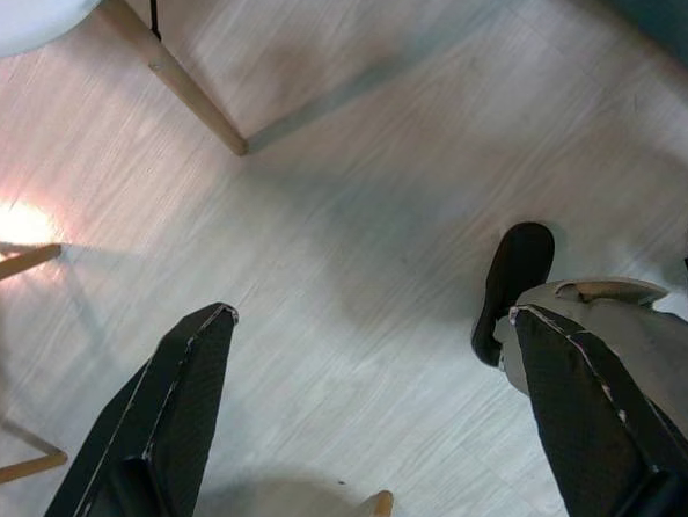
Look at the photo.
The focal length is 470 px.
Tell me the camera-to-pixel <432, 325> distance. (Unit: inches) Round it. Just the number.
24
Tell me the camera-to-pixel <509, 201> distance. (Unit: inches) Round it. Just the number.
22
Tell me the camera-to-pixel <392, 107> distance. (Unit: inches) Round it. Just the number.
22
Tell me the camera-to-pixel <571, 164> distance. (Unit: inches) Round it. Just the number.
22
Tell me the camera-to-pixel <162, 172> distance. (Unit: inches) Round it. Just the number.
24
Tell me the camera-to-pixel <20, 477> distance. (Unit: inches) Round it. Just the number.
27
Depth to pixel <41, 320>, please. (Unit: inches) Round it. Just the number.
27
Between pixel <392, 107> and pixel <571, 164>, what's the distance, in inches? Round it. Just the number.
9
